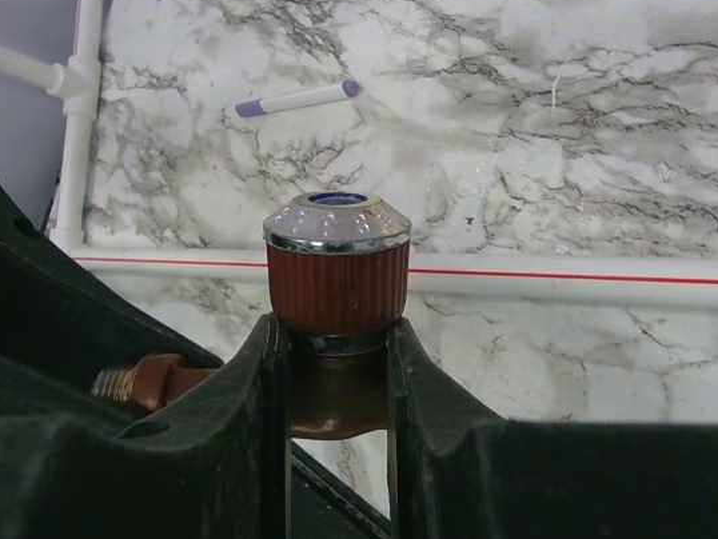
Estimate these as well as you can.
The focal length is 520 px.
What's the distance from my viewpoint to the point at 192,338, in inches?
about 19.0 in
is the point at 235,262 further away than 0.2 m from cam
yes
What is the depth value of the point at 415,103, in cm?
about 37.0 cm
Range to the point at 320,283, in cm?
about 12.2 cm
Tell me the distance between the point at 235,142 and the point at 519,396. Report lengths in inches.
about 12.6 in
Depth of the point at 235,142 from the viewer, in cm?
about 46.8 cm
